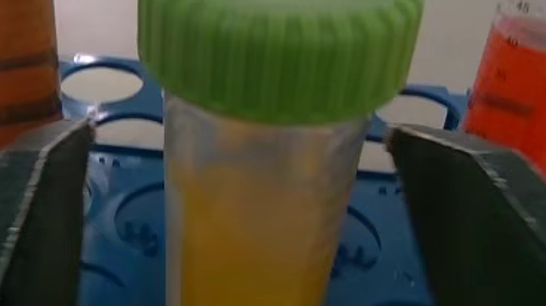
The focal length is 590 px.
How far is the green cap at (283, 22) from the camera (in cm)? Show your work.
Real span ≈ 3.5 cm
Edges: (138, 22), (419, 22)
Span in pixels = 419 - 138 = 281 px
Distance from the camera = focal length * real span / span in pixels = 590 * 3.5 / 281 = 7.3 cm
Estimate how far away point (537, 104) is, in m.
0.140
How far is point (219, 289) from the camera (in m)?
0.090
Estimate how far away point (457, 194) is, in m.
0.081
